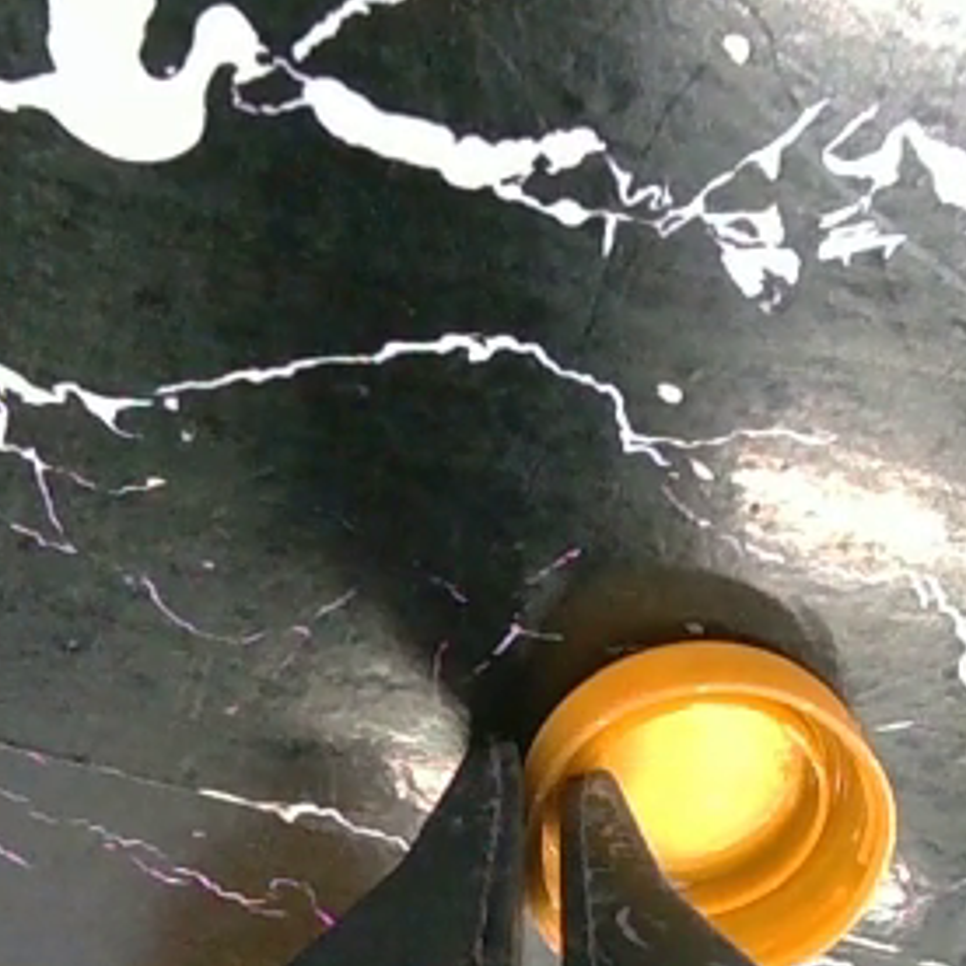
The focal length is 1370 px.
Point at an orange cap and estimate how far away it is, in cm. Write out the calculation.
Pixel: (750, 775)
Opposite edges: (529, 781), (894, 828)
Size in pixels = sqrt((894 - 529)^2 + (828 - 781)^2) = 368 px
Actual size ≈ 3.9 cm
Depth = focal length * actual size / size in pixels = 1370 * 3.9 / 368 = 14.5 cm
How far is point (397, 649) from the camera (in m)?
0.146
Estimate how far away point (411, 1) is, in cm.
11.5
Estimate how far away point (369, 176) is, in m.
0.122
